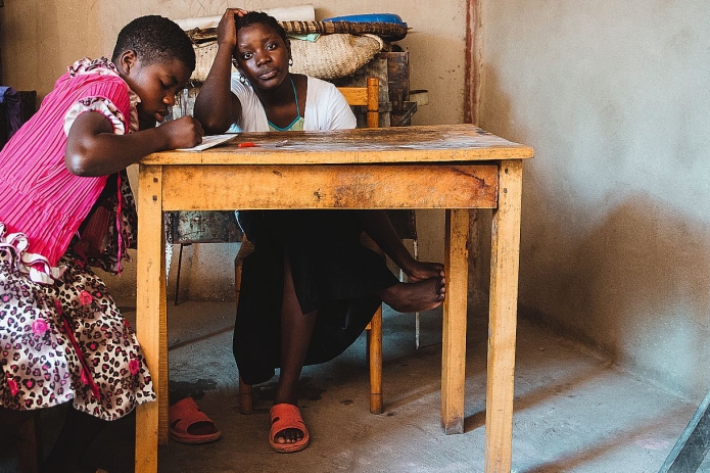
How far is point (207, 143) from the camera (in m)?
1.977
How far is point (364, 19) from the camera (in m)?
3.697
